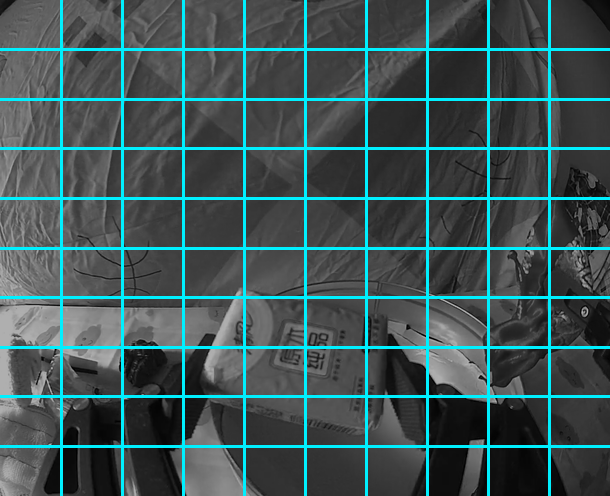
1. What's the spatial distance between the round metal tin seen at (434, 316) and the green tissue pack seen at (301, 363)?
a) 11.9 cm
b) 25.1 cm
b
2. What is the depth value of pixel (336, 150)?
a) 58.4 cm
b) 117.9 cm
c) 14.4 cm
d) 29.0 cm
d
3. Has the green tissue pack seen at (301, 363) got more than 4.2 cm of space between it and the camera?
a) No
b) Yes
b
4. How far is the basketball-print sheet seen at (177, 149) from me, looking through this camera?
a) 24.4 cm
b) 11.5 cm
a
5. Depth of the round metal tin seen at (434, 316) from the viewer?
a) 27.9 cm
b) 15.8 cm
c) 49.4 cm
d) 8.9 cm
a
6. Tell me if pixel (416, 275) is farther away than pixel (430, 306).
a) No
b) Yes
b
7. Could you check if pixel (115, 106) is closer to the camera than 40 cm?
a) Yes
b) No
a
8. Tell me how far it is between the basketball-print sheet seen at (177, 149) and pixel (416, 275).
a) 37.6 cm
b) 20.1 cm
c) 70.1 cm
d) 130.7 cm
a
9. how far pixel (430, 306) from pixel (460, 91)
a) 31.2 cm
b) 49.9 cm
a
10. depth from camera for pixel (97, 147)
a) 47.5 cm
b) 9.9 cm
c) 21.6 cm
c
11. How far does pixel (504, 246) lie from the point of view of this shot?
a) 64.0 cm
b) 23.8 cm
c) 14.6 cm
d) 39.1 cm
d
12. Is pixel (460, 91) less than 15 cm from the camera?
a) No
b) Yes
a
